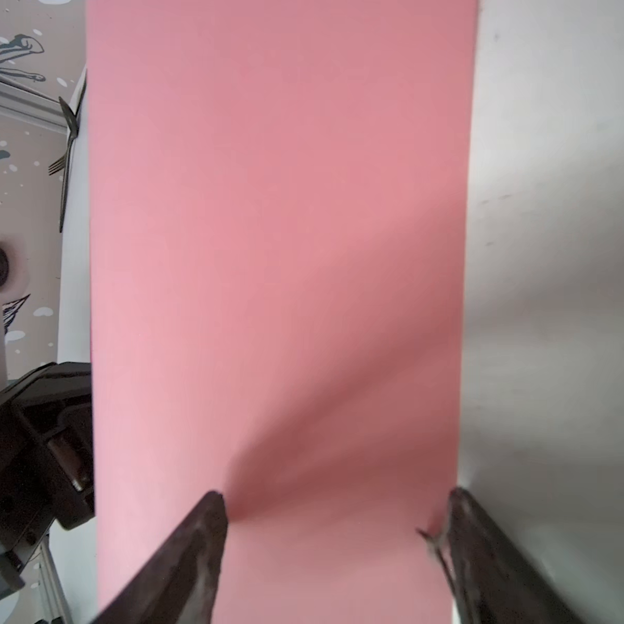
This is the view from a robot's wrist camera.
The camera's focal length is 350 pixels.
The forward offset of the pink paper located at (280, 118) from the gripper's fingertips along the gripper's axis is 4 cm.
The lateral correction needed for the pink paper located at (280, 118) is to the left.
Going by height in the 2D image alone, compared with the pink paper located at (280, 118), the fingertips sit lower.
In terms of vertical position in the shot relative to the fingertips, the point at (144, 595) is further down.
